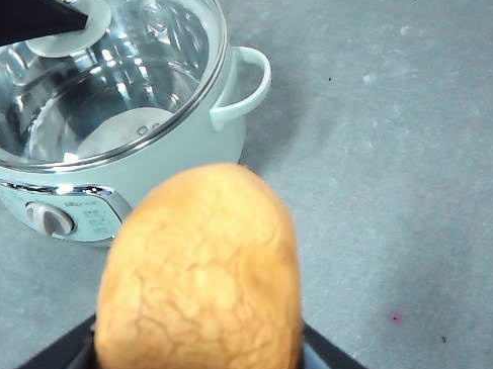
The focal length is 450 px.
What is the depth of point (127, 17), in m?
0.441
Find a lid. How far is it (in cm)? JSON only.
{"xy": [30, 111], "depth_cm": 44.9}
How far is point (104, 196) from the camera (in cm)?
35.0
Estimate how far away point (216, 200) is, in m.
0.105
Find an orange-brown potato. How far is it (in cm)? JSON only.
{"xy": [198, 334], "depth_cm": 9.0}
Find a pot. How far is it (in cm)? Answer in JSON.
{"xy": [75, 122], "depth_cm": 48.4}
